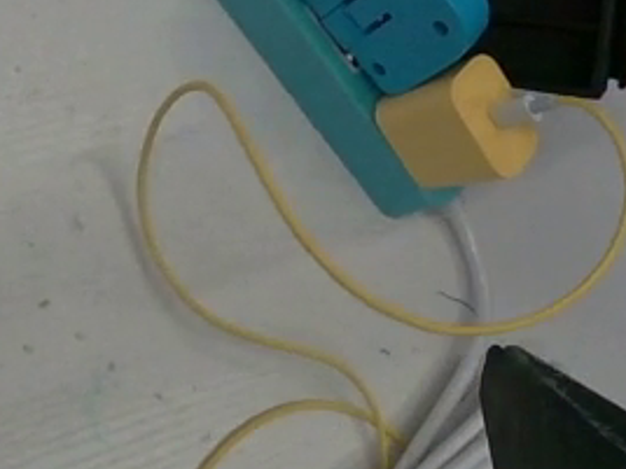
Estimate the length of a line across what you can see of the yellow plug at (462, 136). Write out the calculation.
Actual size ≈ 4.0 cm
Endpoints: (436, 79), (482, 181)
Size in the image = √((482 - 436)² + (181 - 79)²) = 112 px
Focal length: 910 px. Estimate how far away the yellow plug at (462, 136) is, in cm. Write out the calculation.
Depth = focal length · actual size / size in the image = 910 · 4.0 / 112 = 32.5 cm
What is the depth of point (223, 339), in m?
0.333
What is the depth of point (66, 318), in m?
0.306
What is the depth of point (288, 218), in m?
0.351
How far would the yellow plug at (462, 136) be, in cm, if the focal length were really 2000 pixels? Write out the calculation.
Depth = focal length · actual size / size in the image = 2000 · 4.0 / 112 = 71.4 cm
